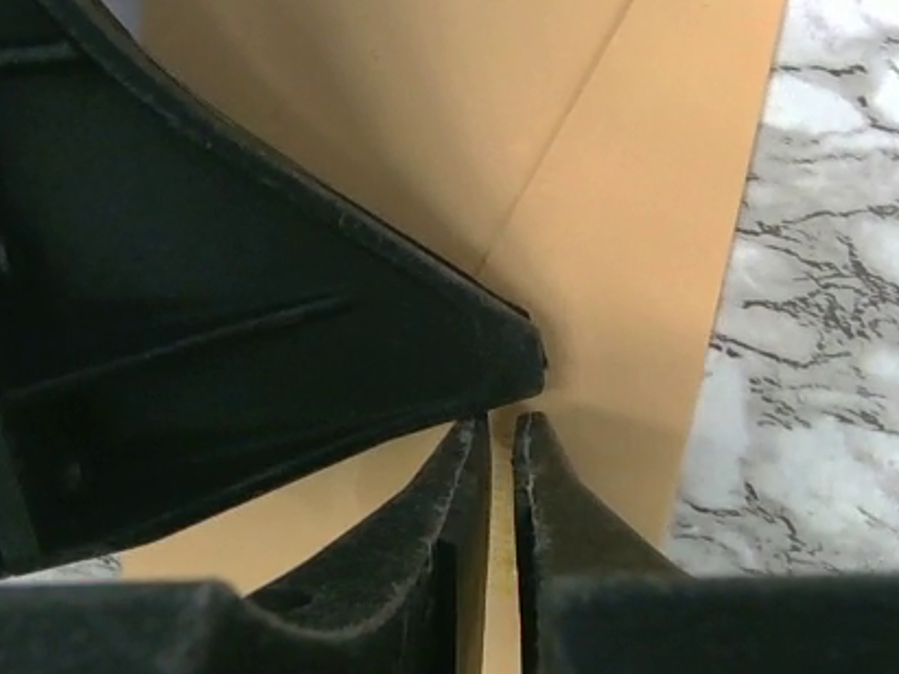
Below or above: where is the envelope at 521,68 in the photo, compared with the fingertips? Above.
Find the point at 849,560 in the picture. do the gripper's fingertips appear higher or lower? Higher.
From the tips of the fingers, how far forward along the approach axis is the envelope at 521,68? Roughly 0.043 m.
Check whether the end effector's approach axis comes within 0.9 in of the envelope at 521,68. No.
